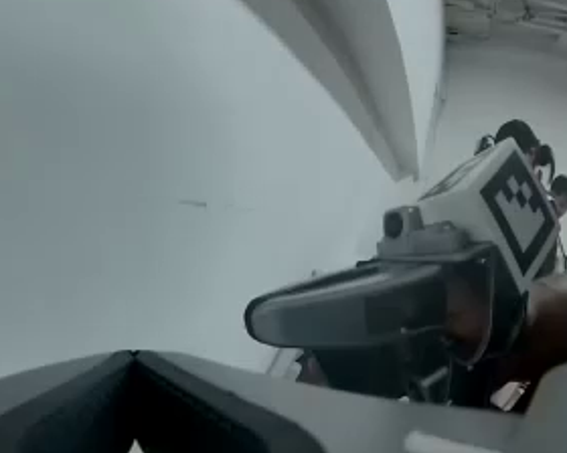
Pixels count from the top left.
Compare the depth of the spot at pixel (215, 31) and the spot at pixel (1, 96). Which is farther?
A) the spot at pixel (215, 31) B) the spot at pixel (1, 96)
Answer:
A
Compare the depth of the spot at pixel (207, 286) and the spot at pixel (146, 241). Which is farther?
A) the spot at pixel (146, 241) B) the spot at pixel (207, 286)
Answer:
B
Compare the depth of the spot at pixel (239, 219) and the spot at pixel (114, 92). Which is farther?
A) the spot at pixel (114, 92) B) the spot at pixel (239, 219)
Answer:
B
